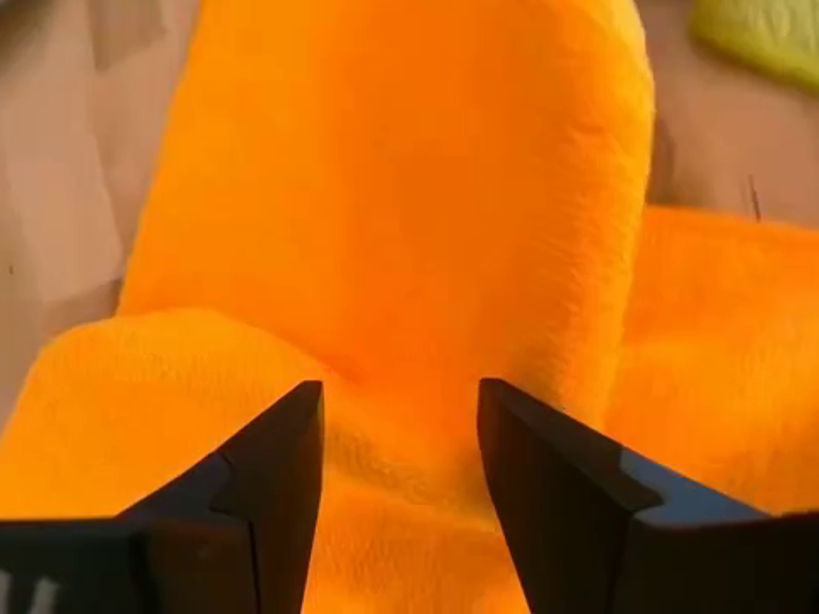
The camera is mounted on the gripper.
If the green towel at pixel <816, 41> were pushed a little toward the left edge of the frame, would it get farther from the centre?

no

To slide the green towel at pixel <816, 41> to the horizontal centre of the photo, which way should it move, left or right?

left

